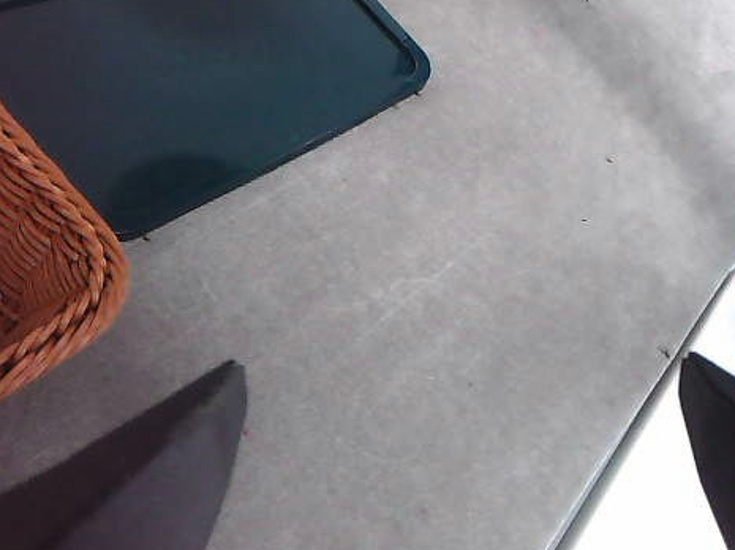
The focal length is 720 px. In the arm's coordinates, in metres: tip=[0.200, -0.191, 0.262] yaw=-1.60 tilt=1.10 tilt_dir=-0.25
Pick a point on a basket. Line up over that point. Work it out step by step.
Basket: pixel (11, 253)
Where the gripper would land: below the picture
Offset right in the picture ≈ -0.127 m
Offset up in the picture ≈ 0.124 m
Picture right, in the arm's axes = (cos(yaw), sin(yaw)) = (cos(-1.60), sin(-1.60)) = (-0.029, -1.000)
Picture up, in the arm's axes = (-sin(yaw), cos(yaw)) = (1.000, -0.029)
Move = offset right × picture right + offset up × picture up = -0.127 × (-0.029, -1.000) + 0.124 × (1.000, -0.029) = (0.128, 0.123) m
New position = tip + move = (0.200, -0.191) + (0.128, 0.123) = (0.328, -0.068) m
Distance to move = √(0.128² + 0.123²) = 0.178 m
Lined up before moving (within 0.02 m)? 0.178 ≥ 0.02, so no
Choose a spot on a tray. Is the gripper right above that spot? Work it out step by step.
Tray: pixel (185, 95)
Where the gripper would land: below the picture
Offset right in the picture ≈ -0.087 m
Offset up in the picture ≈ 0.264 m
Picture right, in the arm's axes = (cos(yaw), sin(yaw)) = (cos(-1.60), sin(-1.60)) = (-0.029, -1.000)
Picture up, in the arm's axes = (-sin(yaw), cos(yaw)) = (1.000, -0.029)
Move = offset right × picture right + offset up × picture up = -0.087 × (-0.029, -1.000) + 0.264 × (1.000, -0.029) = (0.267, 0.079) m
New position = tip + move = (0.200, -0.191) + (0.267, 0.079) = (0.467, -0.112) m
Distance to move = √(0.267² + 0.079²) = 0.278 m
Lined up (within 0.02 m)? 0.278 ≥ 0.02, so no
